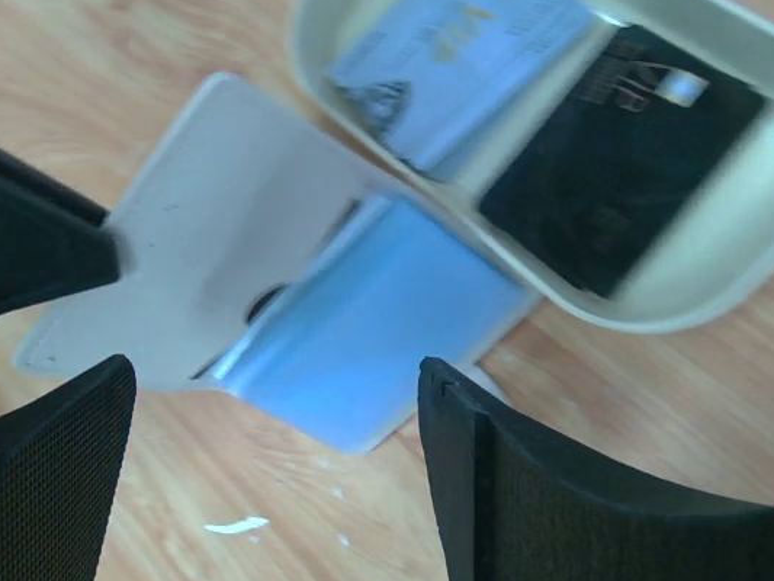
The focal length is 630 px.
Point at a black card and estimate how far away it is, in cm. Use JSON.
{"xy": [654, 115], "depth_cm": 22.2}
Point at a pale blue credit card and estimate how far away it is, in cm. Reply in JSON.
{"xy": [484, 21], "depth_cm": 24.8}
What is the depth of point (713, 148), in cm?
21.5
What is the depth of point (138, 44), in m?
0.33
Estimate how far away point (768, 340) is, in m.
0.22
